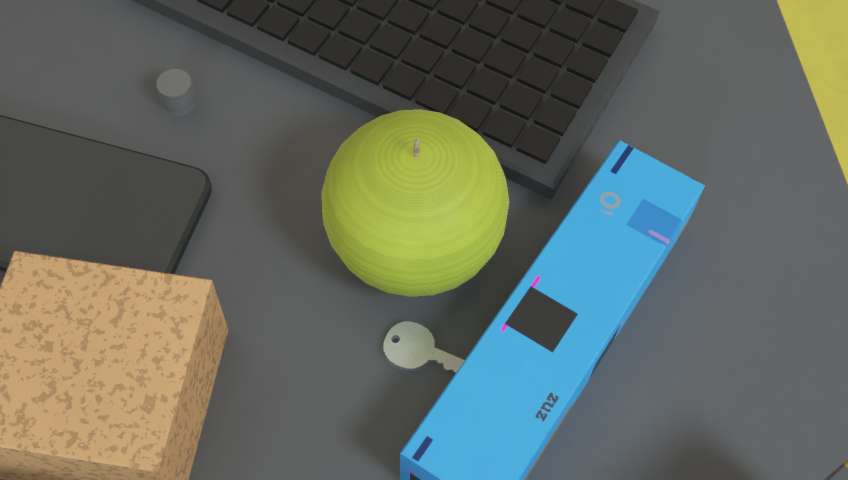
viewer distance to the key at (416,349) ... 19 in
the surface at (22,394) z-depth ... 17 in
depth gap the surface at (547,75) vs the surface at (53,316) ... 4 in
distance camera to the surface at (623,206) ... 19 in
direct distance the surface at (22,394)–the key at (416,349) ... 7 in
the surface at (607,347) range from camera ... 19 in
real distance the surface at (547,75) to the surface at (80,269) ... 10 in
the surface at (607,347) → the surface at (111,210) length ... 10 in
